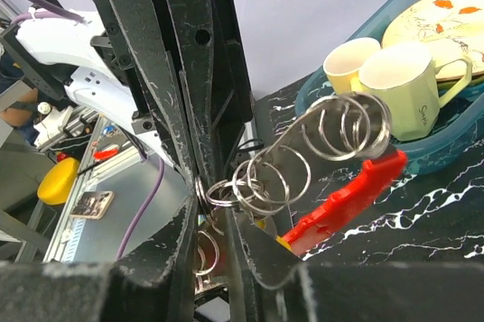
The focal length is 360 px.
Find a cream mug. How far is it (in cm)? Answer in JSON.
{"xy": [398, 75], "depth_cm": 41.5}
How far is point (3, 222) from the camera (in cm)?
225.8
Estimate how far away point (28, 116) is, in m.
1.46
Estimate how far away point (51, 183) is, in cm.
245.1
